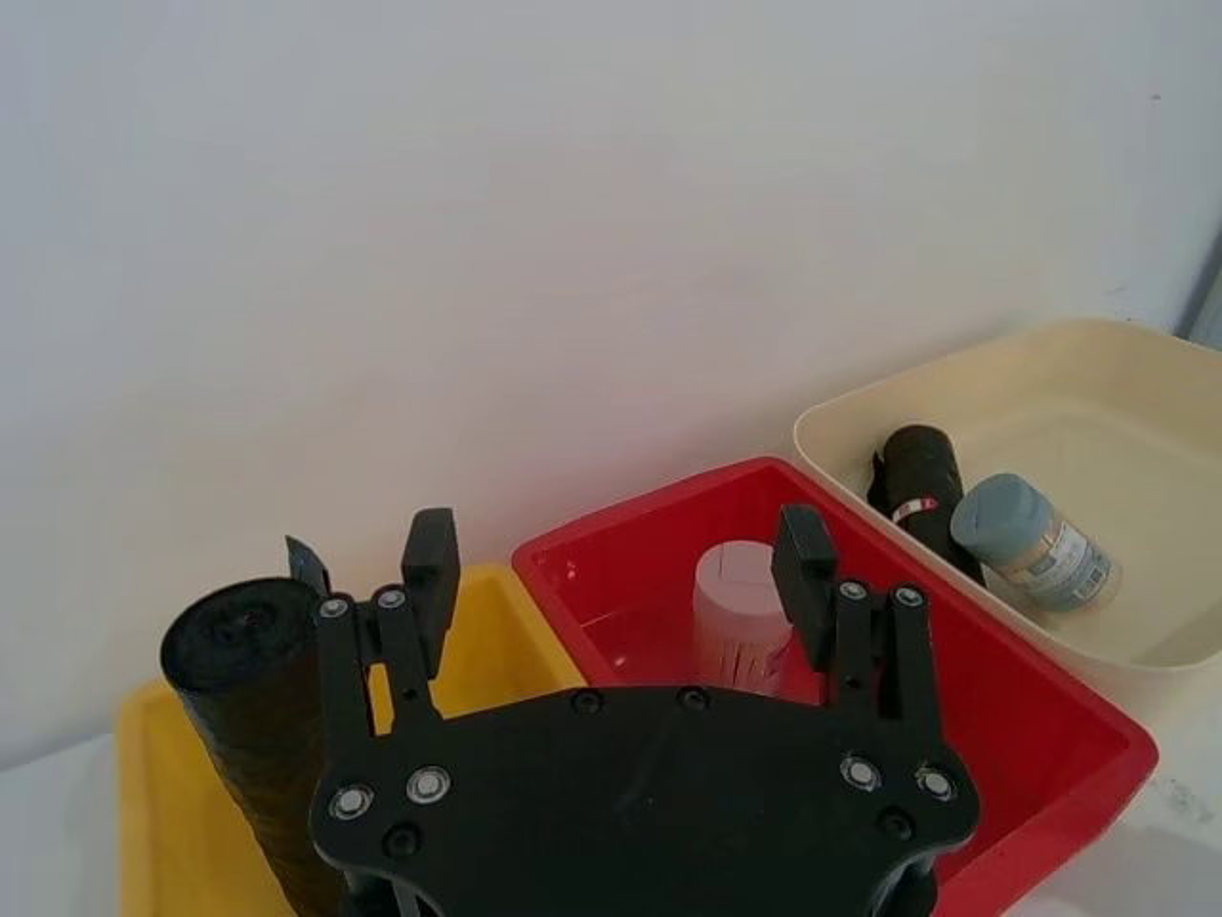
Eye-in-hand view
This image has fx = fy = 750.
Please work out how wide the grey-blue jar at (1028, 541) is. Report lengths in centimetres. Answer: About 5.2 centimetres.
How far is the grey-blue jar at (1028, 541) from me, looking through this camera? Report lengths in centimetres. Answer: Maybe 43.6 centimetres.
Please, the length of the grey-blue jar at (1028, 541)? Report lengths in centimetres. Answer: Best guess, 10.4 centimetres.
